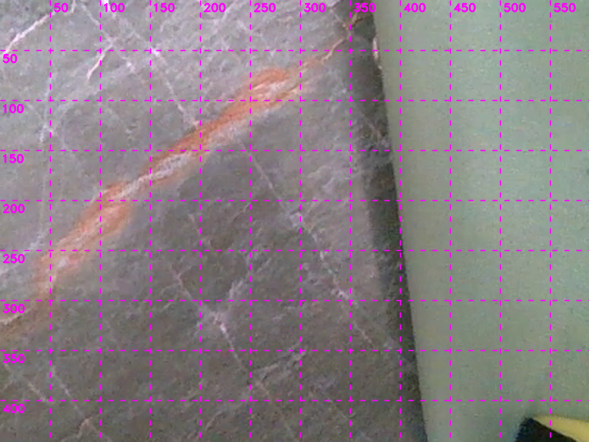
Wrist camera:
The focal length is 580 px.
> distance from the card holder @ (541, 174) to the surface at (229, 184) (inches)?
Around 1.8 inches.
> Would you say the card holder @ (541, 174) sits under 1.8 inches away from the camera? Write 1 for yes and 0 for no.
0
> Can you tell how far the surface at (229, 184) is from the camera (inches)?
Around 3.7 inches.
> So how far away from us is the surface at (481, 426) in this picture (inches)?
Around 3.6 inches.
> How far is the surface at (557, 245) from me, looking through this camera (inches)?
Around 3.4 inches.
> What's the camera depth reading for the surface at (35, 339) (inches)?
Around 3.5 inches.
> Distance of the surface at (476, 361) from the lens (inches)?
Around 3.5 inches.
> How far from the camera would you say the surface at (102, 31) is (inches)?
Around 3.5 inches.
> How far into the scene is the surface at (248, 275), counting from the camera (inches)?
Around 3.8 inches.
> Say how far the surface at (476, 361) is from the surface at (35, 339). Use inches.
Around 2.7 inches.
